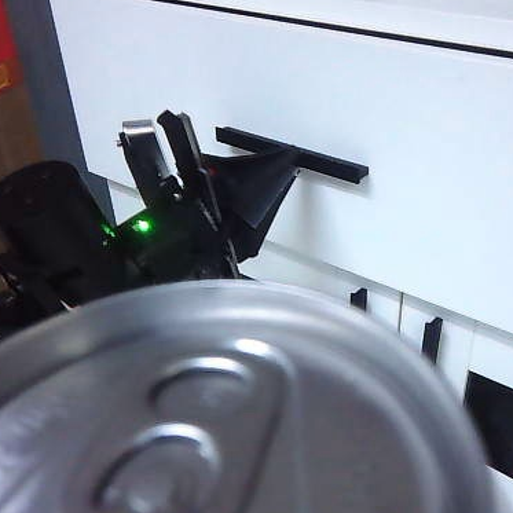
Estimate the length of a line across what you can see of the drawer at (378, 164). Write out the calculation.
Real size: about 20.5 cm
Opposite edges: (359, 276), (401, 41)
Apparent size = sqrt((401 - 359)^2 + (276 - 41)^2) = 239 px
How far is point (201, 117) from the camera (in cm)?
60.5
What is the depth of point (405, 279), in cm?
54.5
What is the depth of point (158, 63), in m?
0.607
